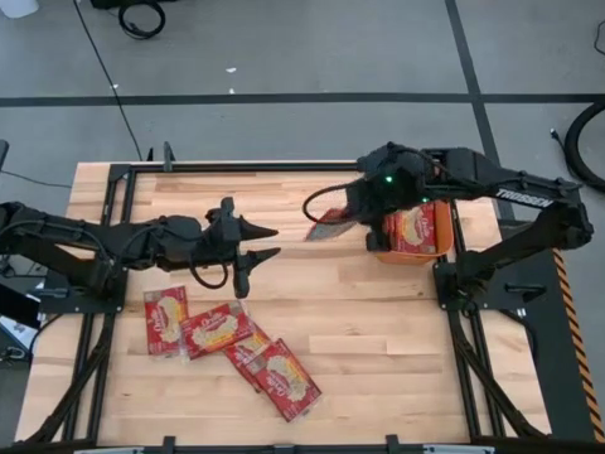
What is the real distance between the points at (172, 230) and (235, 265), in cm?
14.1
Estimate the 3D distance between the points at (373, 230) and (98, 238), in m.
0.471
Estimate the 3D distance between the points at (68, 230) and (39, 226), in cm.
4.4
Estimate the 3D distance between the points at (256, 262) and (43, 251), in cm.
41.9
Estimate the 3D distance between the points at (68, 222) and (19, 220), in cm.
7.2
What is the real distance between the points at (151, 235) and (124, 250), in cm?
8.0
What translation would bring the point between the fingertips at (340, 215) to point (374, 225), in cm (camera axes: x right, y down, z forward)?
4.9, 2.1, -8.2
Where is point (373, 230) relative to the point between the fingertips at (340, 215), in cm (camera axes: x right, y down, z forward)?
4.2, 3.0, -10.2
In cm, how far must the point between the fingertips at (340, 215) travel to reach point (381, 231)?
11.6
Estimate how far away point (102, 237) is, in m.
0.670
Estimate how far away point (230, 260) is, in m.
0.708
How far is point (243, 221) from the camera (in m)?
0.723
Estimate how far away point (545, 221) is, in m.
0.724
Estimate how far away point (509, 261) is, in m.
0.827
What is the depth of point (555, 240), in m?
0.693
